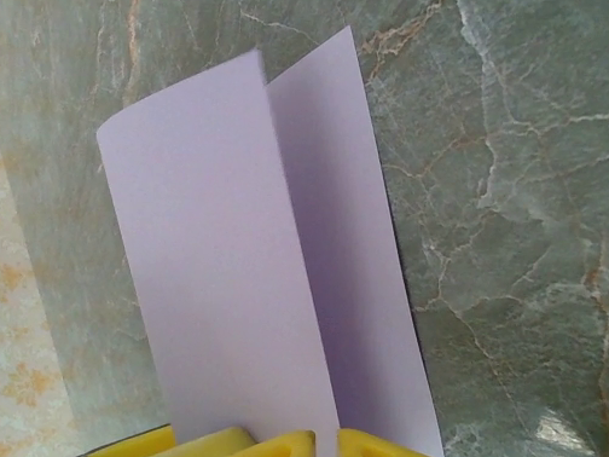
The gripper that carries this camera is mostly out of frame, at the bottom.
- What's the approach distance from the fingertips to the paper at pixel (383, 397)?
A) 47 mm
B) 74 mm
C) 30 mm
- C
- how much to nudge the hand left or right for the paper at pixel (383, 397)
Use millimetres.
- right: 15 mm
